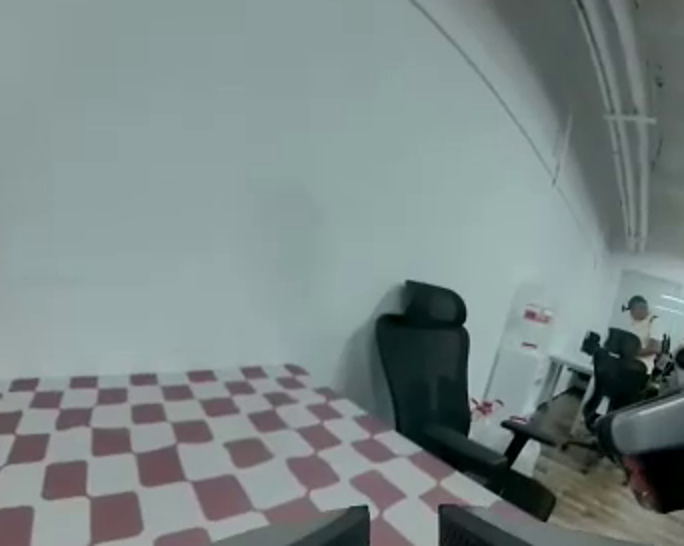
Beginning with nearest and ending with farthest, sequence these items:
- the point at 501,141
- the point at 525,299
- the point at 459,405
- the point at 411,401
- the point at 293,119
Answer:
the point at 293,119 < the point at 411,401 < the point at 459,405 < the point at 501,141 < the point at 525,299

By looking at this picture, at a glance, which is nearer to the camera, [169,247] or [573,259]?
[169,247]

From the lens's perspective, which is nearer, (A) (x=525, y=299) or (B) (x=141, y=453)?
(B) (x=141, y=453)

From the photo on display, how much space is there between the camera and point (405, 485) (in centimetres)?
38.7

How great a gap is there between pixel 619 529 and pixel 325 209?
2352mm

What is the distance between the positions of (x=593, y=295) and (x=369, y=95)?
4.16 metres

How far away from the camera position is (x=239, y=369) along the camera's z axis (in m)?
0.80

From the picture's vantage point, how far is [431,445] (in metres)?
0.65

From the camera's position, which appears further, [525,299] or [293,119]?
[525,299]

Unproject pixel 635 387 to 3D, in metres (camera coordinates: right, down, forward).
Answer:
(2.057, 0.693, 1.407)

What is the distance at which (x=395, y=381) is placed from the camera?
3.152 feet

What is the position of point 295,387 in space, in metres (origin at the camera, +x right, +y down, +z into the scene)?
(-0.129, 0.287, 0.745)

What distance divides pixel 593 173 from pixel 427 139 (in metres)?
2.68

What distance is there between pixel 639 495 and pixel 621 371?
2284 millimetres

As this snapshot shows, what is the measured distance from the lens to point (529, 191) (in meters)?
1.71

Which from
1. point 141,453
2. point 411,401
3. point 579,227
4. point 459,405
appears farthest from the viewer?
point 579,227

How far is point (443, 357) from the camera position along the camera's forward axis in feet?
3.66

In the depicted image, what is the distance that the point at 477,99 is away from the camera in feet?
4.25

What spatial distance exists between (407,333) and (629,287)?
4927 millimetres

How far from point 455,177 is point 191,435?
51.40 inches

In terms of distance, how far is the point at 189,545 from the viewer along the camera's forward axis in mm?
233

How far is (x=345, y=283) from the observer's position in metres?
1.01

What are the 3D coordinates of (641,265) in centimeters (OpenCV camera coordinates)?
(460.5, -43.9, 344.1)
